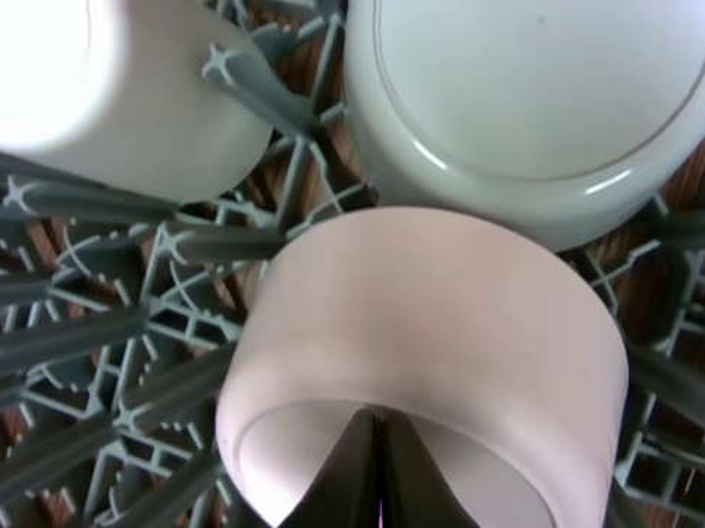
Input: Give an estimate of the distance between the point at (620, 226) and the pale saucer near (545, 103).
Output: 10.1 cm
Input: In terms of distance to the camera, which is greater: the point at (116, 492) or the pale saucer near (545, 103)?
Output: The point at (116, 492)
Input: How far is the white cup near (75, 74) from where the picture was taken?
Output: 11.5 cm
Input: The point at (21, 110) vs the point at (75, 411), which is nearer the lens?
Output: The point at (21, 110)
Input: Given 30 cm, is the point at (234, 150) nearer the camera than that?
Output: Yep
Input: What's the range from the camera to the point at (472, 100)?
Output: 11.7 cm
